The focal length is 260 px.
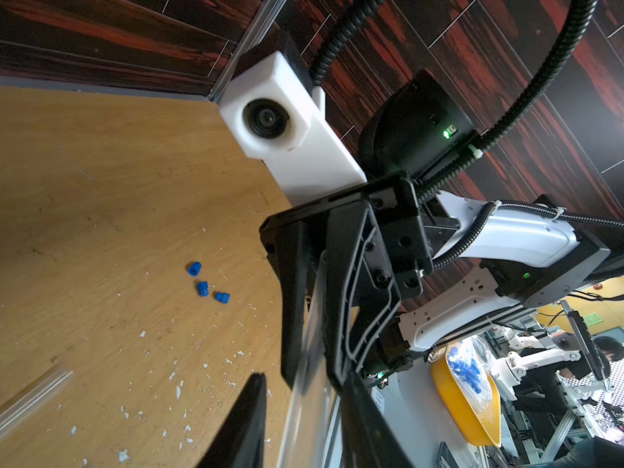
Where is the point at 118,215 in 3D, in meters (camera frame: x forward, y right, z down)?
(0.383, -0.293, -0.026)

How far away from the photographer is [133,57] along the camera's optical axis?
0.511 metres

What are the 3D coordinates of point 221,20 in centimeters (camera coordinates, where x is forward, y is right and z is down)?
(61.6, -21.5, -47.2)

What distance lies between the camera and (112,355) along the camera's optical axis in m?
0.291

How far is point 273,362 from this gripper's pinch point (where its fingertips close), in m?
0.390

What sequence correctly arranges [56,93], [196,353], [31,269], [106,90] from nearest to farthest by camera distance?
[31,269] < [196,353] < [56,93] < [106,90]

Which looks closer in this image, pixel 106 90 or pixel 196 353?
pixel 196 353

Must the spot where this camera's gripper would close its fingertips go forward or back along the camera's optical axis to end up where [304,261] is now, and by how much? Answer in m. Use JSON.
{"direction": "forward", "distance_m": 0.043}

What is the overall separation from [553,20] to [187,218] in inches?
31.77

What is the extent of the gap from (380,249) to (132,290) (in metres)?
0.351

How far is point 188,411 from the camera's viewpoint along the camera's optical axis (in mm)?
316

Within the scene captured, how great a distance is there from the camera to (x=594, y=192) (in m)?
0.628

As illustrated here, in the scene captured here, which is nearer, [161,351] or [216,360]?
[161,351]

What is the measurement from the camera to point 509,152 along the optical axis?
25.49 inches

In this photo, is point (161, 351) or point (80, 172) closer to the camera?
point (161, 351)

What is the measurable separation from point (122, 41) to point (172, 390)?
566mm

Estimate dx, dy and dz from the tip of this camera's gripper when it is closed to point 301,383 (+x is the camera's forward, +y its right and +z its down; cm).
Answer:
(0.5, 0.0, 0.2)

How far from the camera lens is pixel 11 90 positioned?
0.367 meters

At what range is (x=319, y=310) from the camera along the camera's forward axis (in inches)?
4.75

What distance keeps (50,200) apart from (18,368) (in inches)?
7.76

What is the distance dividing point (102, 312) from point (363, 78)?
71.1 cm

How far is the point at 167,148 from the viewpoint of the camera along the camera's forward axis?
53.7cm

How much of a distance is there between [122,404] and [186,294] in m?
0.149

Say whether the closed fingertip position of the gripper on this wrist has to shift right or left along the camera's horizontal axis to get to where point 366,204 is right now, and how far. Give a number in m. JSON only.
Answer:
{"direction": "right", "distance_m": 0.031}

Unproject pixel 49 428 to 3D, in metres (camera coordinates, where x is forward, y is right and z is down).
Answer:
(0.229, -0.243, 0.168)

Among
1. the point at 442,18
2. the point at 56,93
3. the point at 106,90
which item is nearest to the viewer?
the point at 56,93

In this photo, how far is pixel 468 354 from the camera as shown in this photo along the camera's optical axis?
873mm
